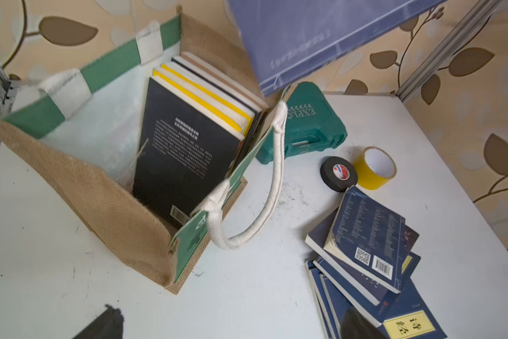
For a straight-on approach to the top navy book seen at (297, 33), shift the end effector 5.4 centimetres right and 11.7 centimetres up.
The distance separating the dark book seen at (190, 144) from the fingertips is 24.5 centimetres.
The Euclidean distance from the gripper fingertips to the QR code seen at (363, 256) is 37.6 centimetres.
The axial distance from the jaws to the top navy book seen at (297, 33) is 15.4 centimetres.
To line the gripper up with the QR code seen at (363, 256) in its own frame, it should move 23.2 centimetres right and 17.6 centimetres down.
